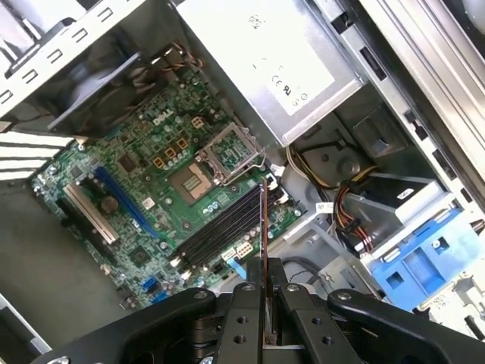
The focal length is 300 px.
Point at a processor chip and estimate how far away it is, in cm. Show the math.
Location: (191, 181)
Edges: (181, 170), (203, 196)
Size in the image = √((203 − 181)² + (196 − 170)²) = 34 px
Real size ≈ 4.1 cm
Distance = focal length × real size / size in the image = 300 × 4.1 / 34 = 36.2 cm
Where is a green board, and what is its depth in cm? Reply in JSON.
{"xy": [148, 155], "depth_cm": 36.5}
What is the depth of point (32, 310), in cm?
26.2
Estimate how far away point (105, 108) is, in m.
0.261
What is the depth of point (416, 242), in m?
0.228
